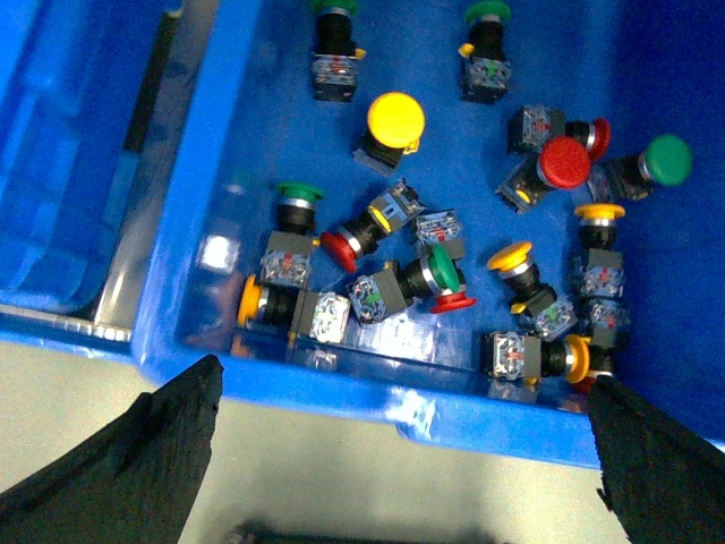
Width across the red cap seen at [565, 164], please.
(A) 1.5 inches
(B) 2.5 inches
(A)

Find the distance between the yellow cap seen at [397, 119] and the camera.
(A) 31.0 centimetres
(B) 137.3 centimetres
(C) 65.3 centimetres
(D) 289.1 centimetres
(A)

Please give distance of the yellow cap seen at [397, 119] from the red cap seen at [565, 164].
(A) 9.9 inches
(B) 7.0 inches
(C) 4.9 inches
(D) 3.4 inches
(C)

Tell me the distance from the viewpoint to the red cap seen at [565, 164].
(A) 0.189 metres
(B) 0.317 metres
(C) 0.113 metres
(B)

